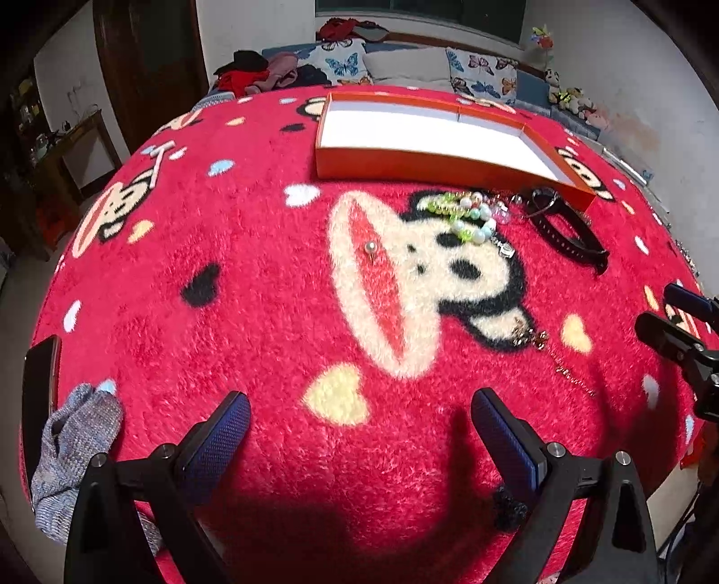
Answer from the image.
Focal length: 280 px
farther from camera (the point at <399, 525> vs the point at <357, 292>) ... the point at <357, 292>
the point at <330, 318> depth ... 15 centimetres
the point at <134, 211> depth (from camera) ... 20 centimetres
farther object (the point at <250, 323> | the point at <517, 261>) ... the point at <517, 261>
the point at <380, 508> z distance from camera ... 10 centimetres
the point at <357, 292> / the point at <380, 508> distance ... 11 centimetres
